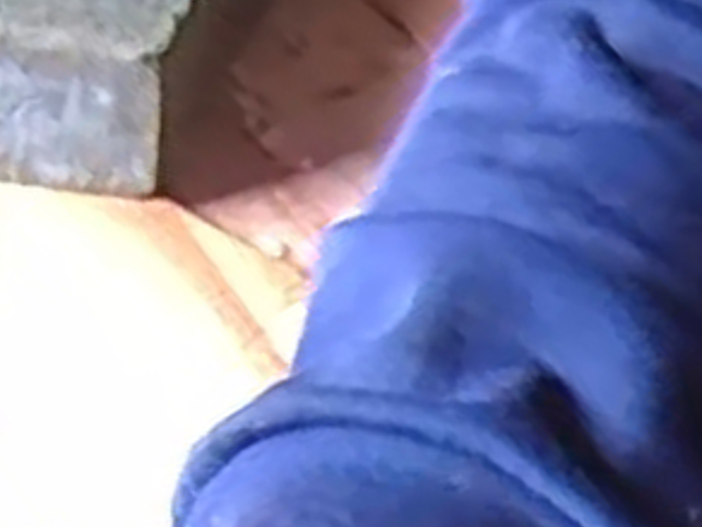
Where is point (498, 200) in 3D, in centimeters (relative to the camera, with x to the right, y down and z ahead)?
(2.2, -0.9, 27.4)

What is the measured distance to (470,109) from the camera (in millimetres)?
299

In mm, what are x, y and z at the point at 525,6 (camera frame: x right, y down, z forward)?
(28, -42, 304)

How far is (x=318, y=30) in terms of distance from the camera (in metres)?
0.534

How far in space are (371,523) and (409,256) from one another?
0.180ft

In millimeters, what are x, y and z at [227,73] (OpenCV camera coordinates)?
(-34, -52, 496)

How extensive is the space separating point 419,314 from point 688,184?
0.049 m

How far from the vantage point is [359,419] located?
0.782ft

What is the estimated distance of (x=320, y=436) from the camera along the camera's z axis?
0.785 ft

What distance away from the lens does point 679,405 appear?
0.805ft

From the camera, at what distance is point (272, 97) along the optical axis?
0.495m

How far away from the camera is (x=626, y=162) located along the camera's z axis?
0.907ft

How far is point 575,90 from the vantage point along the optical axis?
28.6cm

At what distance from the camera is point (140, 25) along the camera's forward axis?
433mm
